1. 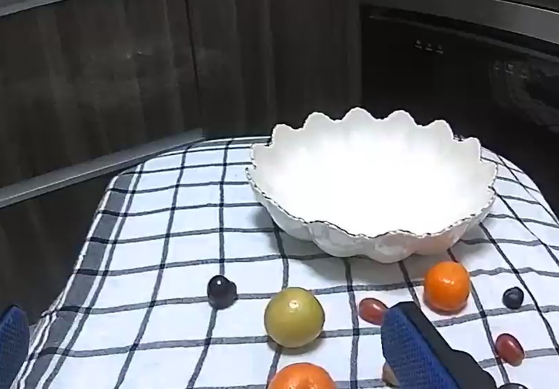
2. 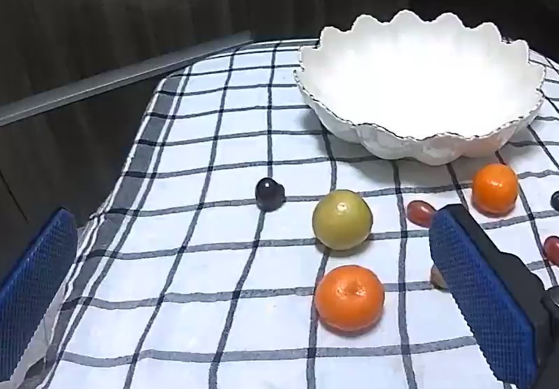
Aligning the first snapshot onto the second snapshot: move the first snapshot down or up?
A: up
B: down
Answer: A: up
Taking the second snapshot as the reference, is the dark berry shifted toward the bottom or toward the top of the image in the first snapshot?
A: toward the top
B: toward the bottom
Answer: B: toward the bottom
